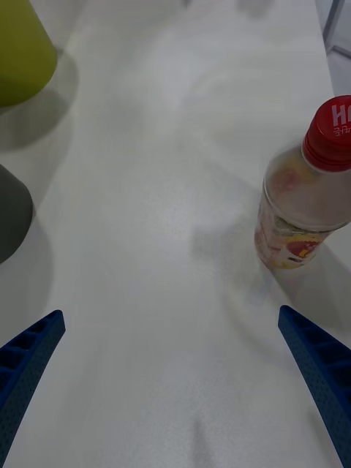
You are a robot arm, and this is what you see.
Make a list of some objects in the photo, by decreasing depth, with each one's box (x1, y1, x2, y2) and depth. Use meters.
- yellow-green cup: [0, 0, 57, 107], 0.444 m
- plastic bottle with red cap: [255, 96, 351, 269], 0.175 m

